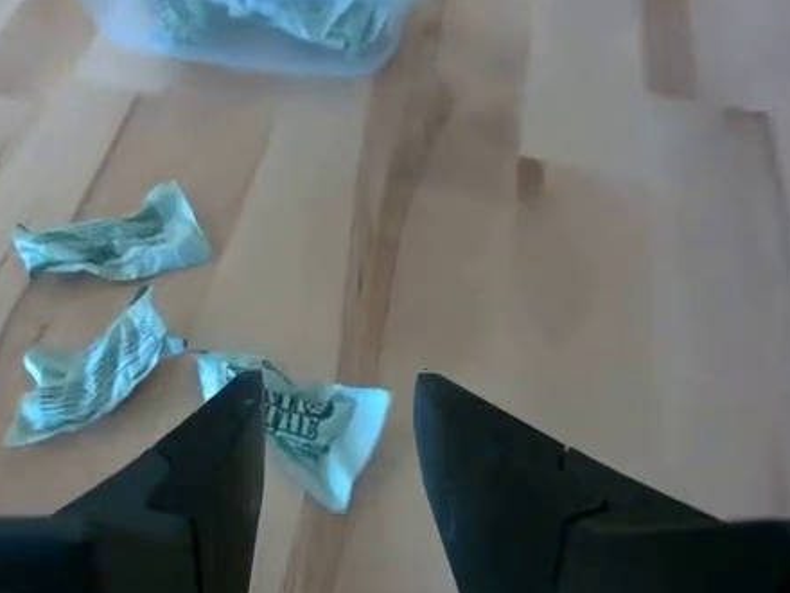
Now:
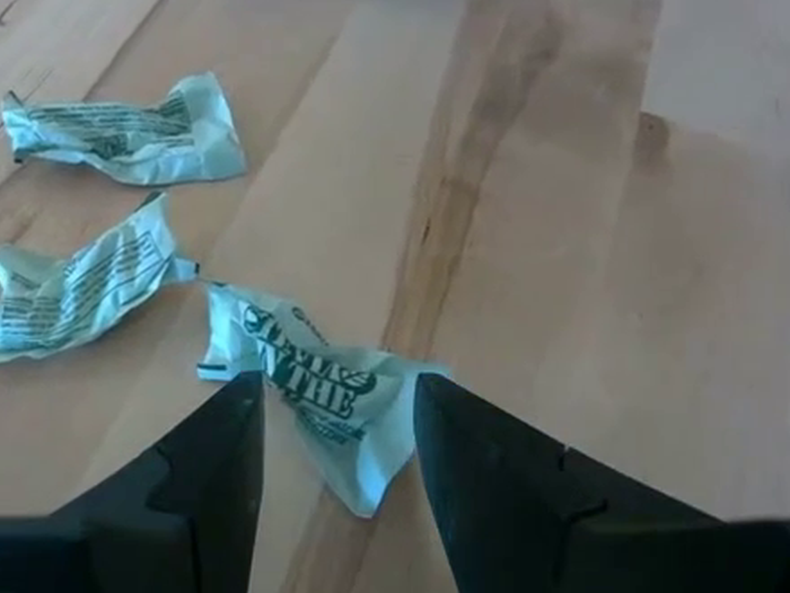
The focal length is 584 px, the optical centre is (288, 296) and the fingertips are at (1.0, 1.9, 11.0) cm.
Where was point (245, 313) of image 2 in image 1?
[226, 371]
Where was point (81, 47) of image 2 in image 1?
[65, 174]
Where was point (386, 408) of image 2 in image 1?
[345, 427]
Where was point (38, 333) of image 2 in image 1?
[70, 411]
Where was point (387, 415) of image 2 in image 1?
[347, 432]
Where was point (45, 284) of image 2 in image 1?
[70, 373]
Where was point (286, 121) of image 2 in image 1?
[239, 210]
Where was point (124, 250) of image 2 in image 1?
[128, 337]
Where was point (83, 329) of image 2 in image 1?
[104, 403]
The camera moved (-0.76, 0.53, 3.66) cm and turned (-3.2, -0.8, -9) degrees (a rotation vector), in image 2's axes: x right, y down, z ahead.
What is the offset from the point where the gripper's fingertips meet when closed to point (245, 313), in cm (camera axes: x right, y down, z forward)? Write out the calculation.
Same point in image 1: (226, 371)
Lens distortion: small
Without the rotation = (226, 371) rotated by (3.2, 0.8, 9) degrees = (226, 328)
Shift in x = 226 - 245 = -19 px
Pixels from centre = 226 - 288 = -62 px
Depth = (focal length × move right - pixels from centre × move ahead) / shift = (584 × (-0.76) - (-62) × 3.66) / (-19) = (-443.84 - (-226.92)) / (-19) = -216.92 / (-19) = 11.4 cm
Right of the camera = (x - centre x) × depth / focal length = (245 - 288) × 11.4 / 584 = -0.8 cm
Down from the camera = (y - centre y) × depth / focal length = (313 - 296) × 11.4 / 584 = 0.3 cm
From the fingertips = (right, down, depth) - fingertips = (-0.8, 0.3, 11.4) - (1.0, 1.9, 11.0) = (-1.8, -1.6, 0.4) cm
Between the fingers? maybe
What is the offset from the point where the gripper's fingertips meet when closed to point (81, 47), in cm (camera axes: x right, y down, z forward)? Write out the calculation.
Same point in image 1: (65, 174)
Lens distortion: small
Without the rotation = (65, 174) rotated by (3.2, 0.8, 9) degrees = (96, 107)
Shift in y = 107 - 47 = 60 px
Pixels from centre = 107 - 296 = -189 px
Depth = (focal length × move down - pixels from centre × move ahead) / shift = (584 × 0.53 - (-189) × 3.66) / 60 = (309.52 - (-691.74)) / 60 = 1001.26 / 60 = 16.7 cm
Right of the camera = (x - centre x) × depth / focal length = (81 - 288) × 16.7 / 584 = -5.9 cm
Down from the camera = (y - centre y) × depth / focal length = (47 - 296) × 16.7 / 584 = -7.1 cm
From the fingertips = (right, down, depth) - fingertips = (-5.9, -7.1, 16.7) - (1.0, 1.9, 11.0) = (-6.9, -9.0, 5.7) cm
Between the fingers? no
